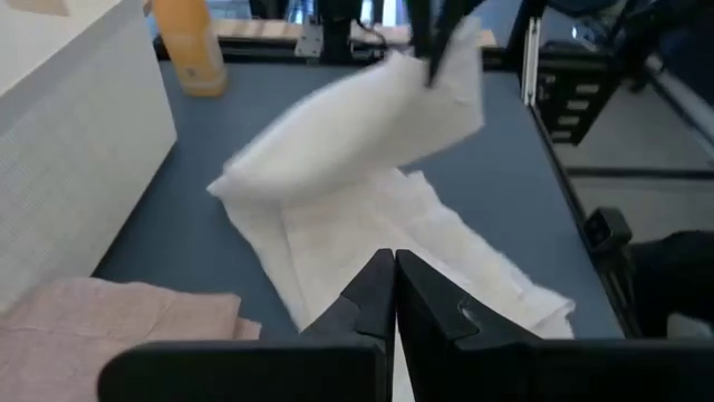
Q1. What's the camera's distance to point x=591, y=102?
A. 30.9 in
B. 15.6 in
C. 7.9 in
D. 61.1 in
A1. A

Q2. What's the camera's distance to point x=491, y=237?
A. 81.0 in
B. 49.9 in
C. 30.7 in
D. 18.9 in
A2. D

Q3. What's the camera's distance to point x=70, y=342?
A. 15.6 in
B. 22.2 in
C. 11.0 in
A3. C

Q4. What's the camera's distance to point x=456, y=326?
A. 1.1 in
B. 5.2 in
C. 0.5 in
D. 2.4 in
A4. D

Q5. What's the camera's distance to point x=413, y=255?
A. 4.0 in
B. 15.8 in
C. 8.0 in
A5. A

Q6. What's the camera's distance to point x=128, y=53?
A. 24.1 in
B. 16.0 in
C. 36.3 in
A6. B

